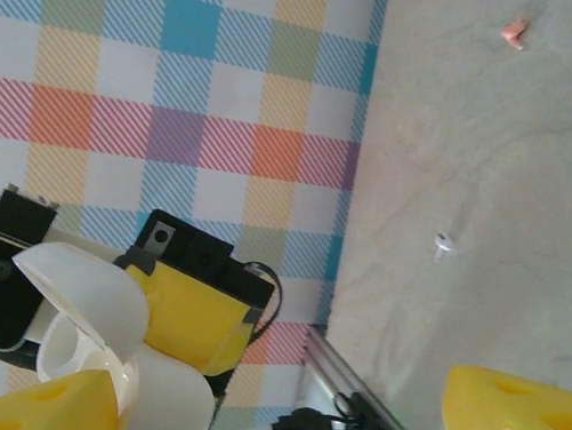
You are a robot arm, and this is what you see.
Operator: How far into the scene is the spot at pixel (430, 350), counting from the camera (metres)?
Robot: 0.509
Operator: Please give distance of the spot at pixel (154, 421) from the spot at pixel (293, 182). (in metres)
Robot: 0.709
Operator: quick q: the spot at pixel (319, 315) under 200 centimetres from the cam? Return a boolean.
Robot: true
